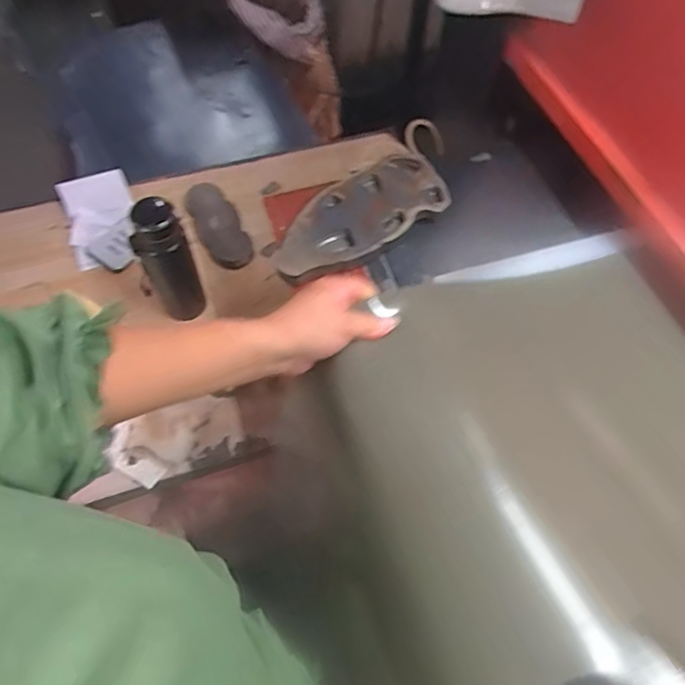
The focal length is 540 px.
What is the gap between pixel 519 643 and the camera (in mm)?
469

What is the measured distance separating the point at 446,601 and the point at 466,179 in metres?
0.548

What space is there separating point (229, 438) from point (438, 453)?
42.4 centimetres

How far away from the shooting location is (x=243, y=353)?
0.443 metres

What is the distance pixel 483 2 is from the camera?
1.800 ft

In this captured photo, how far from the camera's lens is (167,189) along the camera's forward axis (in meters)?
1.095

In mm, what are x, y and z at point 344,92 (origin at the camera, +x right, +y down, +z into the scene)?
(7, -660, 1437)

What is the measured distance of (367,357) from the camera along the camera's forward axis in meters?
0.475

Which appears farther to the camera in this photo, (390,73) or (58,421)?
(390,73)

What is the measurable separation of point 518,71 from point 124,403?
65.0cm

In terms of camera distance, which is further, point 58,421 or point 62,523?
point 58,421

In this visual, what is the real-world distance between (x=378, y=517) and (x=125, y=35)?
69.87 inches

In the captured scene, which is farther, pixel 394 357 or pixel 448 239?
pixel 448 239

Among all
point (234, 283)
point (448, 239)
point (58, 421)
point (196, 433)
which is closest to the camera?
point (58, 421)

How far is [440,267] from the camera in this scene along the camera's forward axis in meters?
0.665

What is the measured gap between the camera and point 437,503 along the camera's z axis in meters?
0.499

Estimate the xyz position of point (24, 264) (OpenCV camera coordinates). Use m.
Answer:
(-0.591, -0.145, 1.010)

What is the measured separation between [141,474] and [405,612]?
18.40 inches

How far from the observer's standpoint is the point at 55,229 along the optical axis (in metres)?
1.036

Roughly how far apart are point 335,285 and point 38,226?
0.812 metres

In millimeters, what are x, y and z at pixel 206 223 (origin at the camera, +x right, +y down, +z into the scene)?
(-257, -226, 1028)

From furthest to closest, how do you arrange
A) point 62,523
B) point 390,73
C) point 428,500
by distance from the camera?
point 390,73 > point 428,500 > point 62,523

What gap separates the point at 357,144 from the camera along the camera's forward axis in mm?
1123
